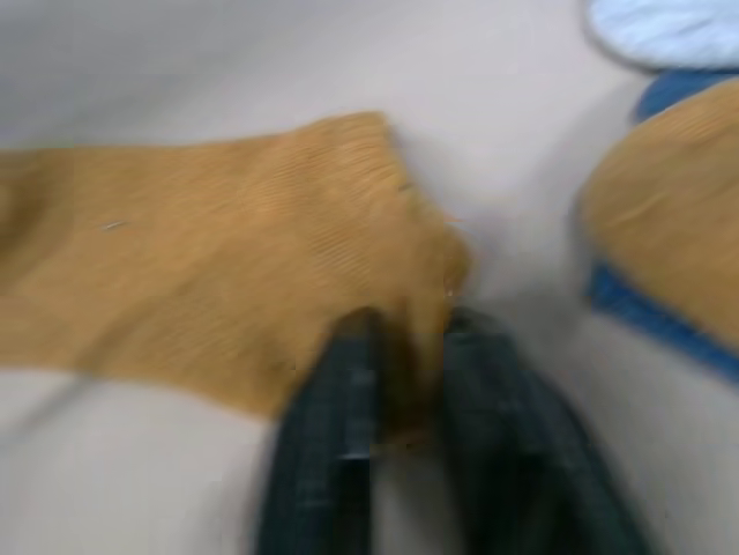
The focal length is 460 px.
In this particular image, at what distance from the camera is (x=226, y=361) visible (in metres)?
0.097

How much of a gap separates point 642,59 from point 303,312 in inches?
5.36

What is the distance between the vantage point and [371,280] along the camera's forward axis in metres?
0.099

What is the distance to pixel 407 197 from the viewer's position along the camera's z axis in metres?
0.105

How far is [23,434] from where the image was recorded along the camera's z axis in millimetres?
104

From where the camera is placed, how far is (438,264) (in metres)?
0.096

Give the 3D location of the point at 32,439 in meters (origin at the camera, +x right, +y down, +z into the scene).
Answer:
(-0.076, 0.037, 0.103)

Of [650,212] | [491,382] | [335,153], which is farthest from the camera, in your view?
[335,153]

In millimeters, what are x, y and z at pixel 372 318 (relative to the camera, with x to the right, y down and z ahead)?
(2, 8, 88)

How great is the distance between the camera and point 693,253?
84 millimetres

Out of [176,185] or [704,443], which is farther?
[176,185]

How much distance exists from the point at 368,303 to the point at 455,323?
0.072 ft

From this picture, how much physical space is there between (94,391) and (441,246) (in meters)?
0.086

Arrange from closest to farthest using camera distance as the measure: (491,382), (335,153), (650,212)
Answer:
1. (491,382)
2. (650,212)
3. (335,153)

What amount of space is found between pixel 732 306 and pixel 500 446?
0.055 metres

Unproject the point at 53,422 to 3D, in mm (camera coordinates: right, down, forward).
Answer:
(-72, 34, 104)

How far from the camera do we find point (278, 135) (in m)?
0.127

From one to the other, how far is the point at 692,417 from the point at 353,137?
9.7 centimetres

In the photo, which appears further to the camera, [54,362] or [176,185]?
[176,185]

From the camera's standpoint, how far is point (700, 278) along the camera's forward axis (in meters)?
0.083

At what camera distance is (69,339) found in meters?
0.108

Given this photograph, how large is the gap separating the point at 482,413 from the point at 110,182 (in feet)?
0.413

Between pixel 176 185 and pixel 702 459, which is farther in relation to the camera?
pixel 176 185
